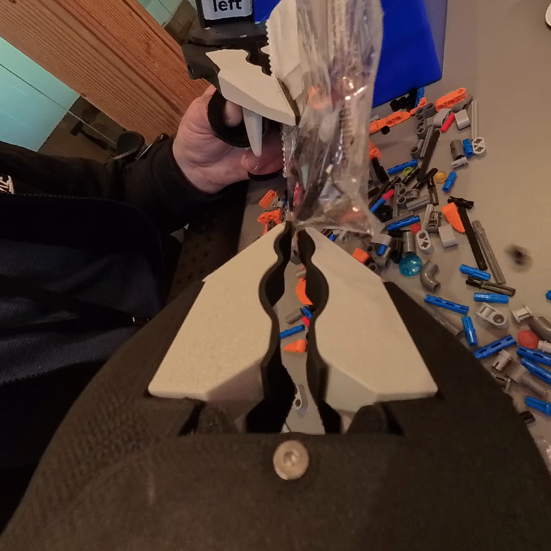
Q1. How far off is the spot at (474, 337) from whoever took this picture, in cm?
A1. roughly 15.5 cm

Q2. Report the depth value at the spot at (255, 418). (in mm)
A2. roughly 218 mm

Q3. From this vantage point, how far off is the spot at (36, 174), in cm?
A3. roughly 33.8 cm

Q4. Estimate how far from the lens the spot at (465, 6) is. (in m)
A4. roughly 0.260 m

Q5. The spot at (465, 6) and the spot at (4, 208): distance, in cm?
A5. roughly 46.8 cm

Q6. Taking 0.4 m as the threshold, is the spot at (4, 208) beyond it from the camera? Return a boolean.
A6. false

